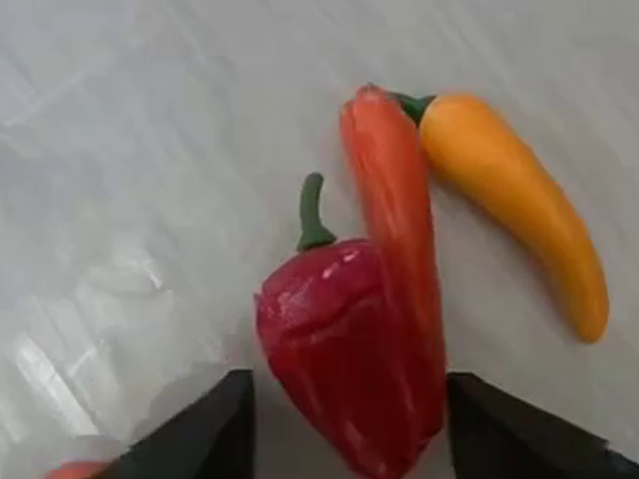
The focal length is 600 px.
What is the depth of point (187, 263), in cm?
10.6
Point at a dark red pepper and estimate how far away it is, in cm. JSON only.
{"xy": [344, 344], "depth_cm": 9.0}
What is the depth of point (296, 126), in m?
0.111
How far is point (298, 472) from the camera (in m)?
0.102
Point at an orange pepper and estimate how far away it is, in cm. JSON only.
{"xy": [519, 196], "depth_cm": 9.9}
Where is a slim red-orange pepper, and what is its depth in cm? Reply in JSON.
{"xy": [390, 189], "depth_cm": 9.6}
